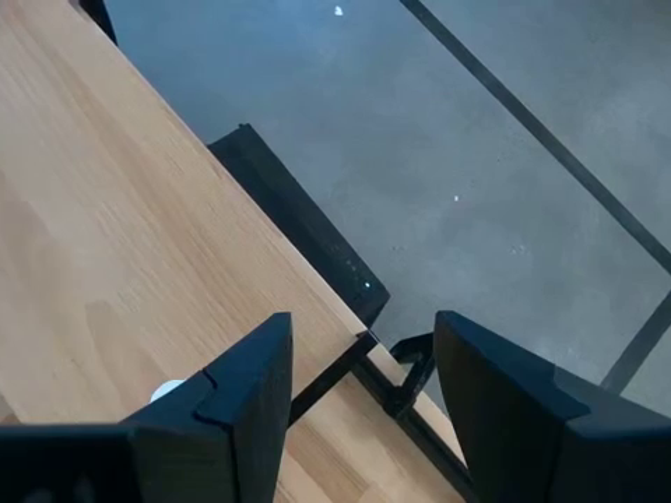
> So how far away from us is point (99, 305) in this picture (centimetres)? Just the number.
29.9
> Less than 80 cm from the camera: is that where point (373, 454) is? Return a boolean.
true
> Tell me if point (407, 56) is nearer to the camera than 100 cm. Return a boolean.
false
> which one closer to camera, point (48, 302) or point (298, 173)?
point (48, 302)
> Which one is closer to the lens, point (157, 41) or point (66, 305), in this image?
point (66, 305)
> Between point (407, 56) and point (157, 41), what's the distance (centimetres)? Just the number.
87.9
